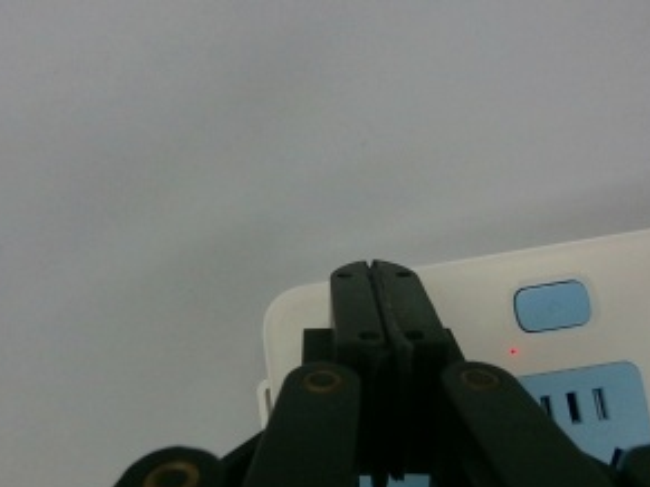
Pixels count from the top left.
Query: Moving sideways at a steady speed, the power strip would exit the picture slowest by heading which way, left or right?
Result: left
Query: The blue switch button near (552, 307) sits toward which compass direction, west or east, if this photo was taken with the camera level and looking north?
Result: east
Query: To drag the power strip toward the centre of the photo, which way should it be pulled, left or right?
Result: left
